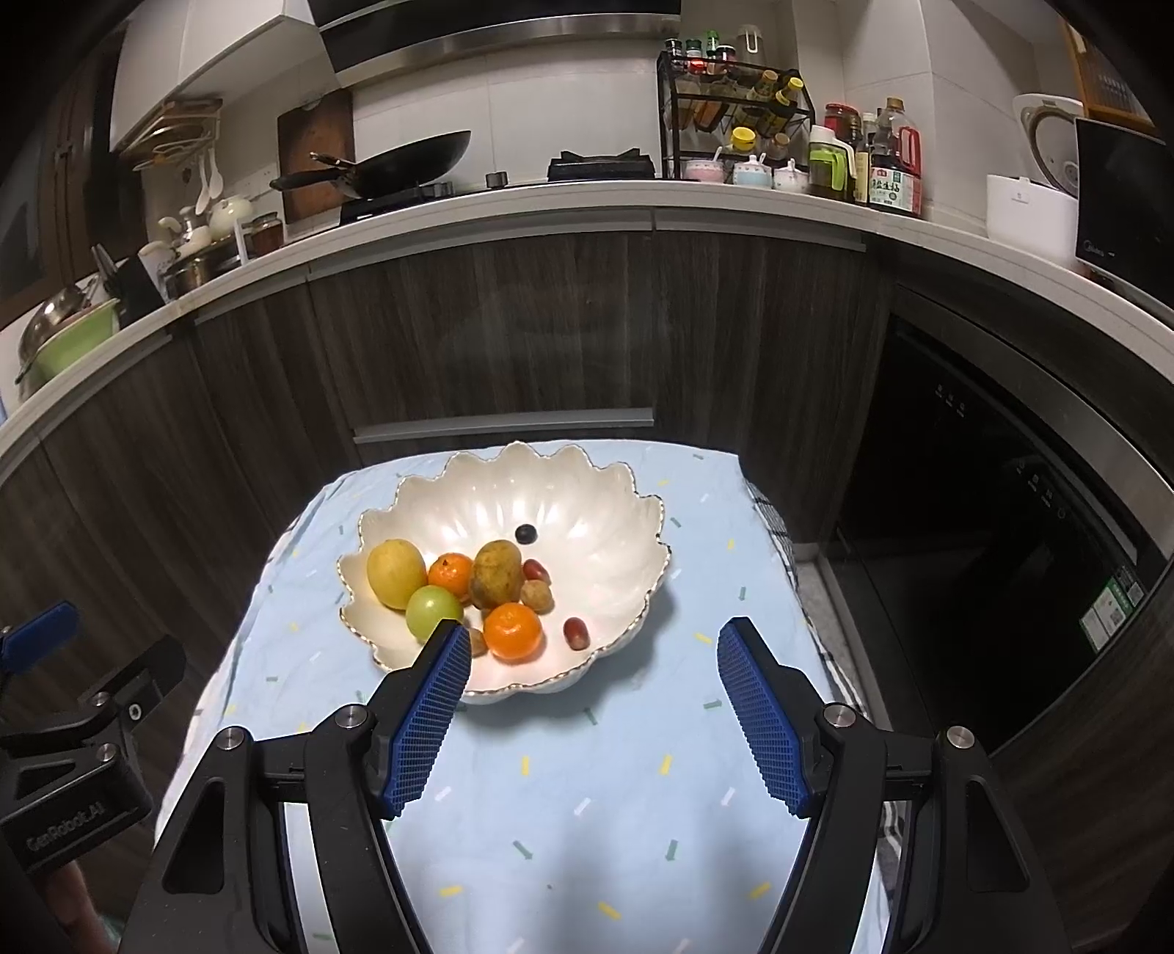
is the bigger orange at (x=511, y=627) over 10 cm wide
(yes/no)
No

Which one is closer to the lens, the bigger orange at (x=511, y=627) or the wok, in this image?
The bigger orange

Camera-wise, the brownish oval fruit at (x=536, y=594) or the bowl at (x=601, y=548), which is closer?
The brownish oval fruit

